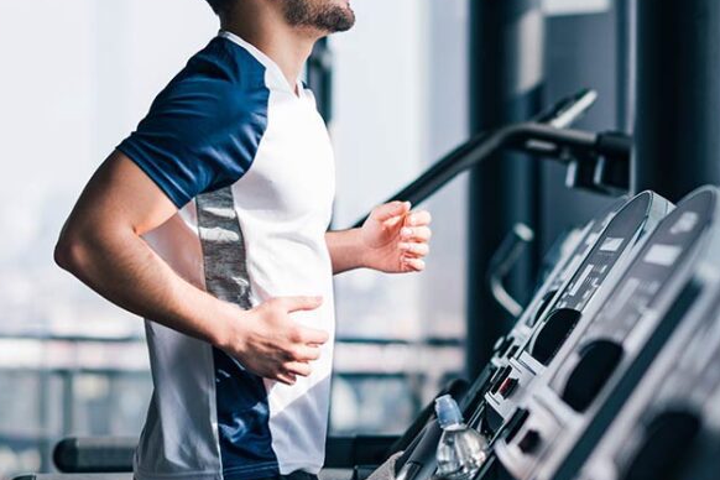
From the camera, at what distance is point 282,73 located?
2001 millimetres

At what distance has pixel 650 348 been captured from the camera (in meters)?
1.16

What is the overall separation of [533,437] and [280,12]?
2.86 ft

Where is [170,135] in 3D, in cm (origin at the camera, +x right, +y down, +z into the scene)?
(-23, -13, 178)

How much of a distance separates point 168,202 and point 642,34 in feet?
4.89

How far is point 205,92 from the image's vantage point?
1.83m

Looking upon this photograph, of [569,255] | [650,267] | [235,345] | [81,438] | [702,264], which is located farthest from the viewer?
[81,438]

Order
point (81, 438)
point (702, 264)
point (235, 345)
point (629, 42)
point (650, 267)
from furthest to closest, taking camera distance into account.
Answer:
point (629, 42), point (81, 438), point (235, 345), point (650, 267), point (702, 264)

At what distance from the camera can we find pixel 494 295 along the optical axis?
5.11m

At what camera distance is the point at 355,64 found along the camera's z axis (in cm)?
741

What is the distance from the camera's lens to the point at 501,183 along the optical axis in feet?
18.6

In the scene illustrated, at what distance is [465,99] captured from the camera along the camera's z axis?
617cm

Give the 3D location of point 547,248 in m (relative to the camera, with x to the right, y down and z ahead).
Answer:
(0.79, 0.03, 6.22)

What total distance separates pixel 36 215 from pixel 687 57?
4.22 m

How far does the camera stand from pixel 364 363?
708 cm

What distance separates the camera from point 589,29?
6.42m

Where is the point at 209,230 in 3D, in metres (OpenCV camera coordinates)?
(-0.19, -0.01, 1.87)

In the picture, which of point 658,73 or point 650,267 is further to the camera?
point 658,73

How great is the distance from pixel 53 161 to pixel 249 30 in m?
4.73

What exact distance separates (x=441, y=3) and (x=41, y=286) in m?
2.44

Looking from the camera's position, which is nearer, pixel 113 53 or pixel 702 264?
pixel 702 264

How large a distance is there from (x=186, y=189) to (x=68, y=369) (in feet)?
17.4
